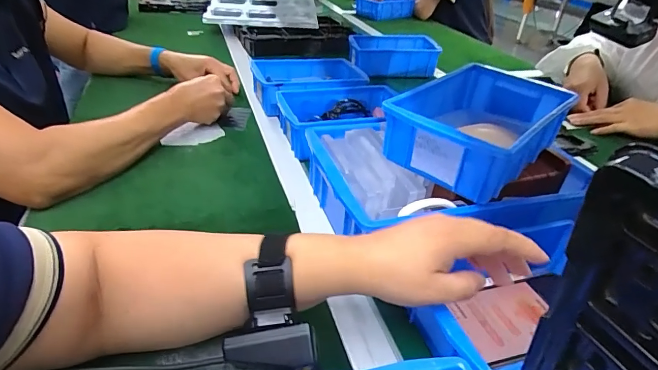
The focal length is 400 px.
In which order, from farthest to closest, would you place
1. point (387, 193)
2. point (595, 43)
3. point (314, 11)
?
point (314, 11)
point (595, 43)
point (387, 193)

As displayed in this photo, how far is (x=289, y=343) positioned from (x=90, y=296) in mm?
145

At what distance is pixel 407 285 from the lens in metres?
0.28

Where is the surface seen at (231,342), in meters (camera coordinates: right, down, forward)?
(-0.073, 0.118, 0.295)

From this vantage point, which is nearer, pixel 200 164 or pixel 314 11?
pixel 200 164

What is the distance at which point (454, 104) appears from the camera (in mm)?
510

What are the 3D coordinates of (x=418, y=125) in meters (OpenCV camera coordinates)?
(0.083, -0.055, 0.380)

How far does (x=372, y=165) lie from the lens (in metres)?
0.45

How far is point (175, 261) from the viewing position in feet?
0.97

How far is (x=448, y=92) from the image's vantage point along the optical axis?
1.602 ft

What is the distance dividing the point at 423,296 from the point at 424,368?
48 millimetres

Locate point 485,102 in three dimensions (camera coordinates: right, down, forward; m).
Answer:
(0.201, -0.104, 0.526)

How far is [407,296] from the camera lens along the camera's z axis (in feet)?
0.94

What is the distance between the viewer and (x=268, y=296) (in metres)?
0.29

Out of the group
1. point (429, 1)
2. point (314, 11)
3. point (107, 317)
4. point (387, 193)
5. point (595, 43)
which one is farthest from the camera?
point (429, 1)

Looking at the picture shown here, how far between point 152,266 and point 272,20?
3.515 ft

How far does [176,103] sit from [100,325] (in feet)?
1.32

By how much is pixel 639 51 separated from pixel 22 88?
1.13m

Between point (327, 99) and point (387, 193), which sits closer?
point (387, 193)

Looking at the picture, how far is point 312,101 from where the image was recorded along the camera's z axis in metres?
0.70

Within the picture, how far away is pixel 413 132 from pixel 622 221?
10.39 inches

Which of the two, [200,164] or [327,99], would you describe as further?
[327,99]

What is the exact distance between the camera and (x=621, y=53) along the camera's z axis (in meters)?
0.87
